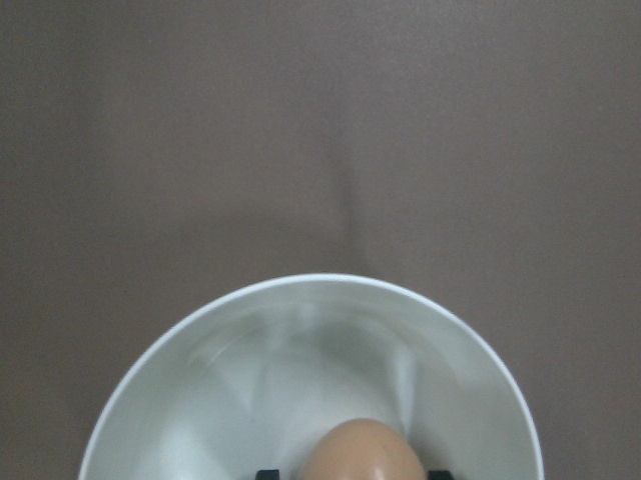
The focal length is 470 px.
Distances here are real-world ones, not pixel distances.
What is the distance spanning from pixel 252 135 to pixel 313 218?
0.036m

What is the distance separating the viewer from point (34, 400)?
151 millimetres

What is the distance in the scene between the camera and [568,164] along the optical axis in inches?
7.19

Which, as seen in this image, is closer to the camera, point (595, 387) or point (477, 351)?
point (477, 351)

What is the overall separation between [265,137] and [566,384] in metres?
0.148

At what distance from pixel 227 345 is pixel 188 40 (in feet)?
0.346

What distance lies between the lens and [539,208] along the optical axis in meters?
0.180

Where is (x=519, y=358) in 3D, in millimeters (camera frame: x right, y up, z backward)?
(76, -44, -177)

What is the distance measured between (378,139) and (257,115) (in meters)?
0.044

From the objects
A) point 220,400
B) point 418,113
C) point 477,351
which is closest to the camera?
point 477,351

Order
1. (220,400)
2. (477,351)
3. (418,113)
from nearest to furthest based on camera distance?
(477,351) → (220,400) → (418,113)

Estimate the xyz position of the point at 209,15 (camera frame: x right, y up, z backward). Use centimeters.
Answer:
(-3.9, 8.0, -16.3)

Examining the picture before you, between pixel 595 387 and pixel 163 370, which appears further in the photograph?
pixel 595 387

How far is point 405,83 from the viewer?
0.568ft

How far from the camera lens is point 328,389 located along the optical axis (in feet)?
0.528

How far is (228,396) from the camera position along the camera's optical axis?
6.02 inches

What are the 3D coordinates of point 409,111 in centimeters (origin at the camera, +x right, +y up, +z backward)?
(3.3, 4.9, -17.3)

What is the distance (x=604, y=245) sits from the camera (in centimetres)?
18.4

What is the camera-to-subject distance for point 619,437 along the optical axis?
0.183 meters

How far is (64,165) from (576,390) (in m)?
0.204

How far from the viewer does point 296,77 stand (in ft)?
0.548

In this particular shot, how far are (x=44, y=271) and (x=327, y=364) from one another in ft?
0.323
